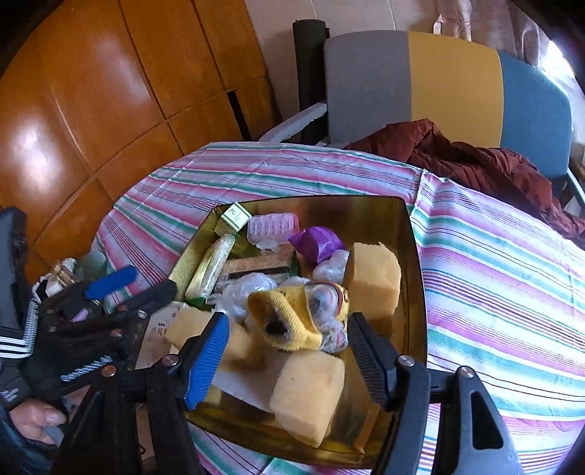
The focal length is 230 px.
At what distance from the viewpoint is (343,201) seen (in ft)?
0.913

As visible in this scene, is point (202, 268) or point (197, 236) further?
point (197, 236)

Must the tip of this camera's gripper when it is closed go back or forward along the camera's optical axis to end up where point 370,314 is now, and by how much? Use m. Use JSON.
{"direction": "forward", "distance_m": 0.047}

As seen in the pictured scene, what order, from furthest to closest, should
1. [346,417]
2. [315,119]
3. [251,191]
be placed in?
[315,119], [251,191], [346,417]

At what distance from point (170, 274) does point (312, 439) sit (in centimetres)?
24.1

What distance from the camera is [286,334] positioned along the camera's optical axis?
138mm

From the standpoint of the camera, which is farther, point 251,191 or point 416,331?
point 251,191

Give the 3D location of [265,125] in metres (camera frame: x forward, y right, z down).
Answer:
(1.222, -0.133, -0.803)

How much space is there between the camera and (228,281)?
269mm

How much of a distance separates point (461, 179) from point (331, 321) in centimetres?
45.2

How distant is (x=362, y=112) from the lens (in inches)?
30.30

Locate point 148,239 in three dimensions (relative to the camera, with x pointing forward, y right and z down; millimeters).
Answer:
(431, -308, -34)

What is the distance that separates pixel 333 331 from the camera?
14.1cm

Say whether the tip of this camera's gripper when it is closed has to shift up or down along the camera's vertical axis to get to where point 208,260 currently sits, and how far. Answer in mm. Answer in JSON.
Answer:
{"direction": "up", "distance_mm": 30}

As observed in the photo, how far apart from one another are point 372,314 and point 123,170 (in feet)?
3.157

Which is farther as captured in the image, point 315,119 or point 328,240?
point 315,119

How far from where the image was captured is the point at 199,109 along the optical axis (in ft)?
2.797

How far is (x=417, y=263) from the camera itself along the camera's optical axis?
18.4cm

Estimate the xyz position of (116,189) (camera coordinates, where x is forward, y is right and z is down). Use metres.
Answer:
(0.673, -0.679, -0.262)

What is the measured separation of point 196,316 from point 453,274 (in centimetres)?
28.5

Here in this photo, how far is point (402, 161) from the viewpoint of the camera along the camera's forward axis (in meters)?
0.445

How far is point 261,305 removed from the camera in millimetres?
165

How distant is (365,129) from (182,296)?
931 mm

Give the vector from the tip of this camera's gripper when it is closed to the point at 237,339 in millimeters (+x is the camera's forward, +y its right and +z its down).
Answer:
(30, -39, 28)

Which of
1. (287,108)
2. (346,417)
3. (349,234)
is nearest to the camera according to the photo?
(346,417)

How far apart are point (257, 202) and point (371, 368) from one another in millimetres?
278

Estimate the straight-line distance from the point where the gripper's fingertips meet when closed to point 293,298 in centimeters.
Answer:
2.0
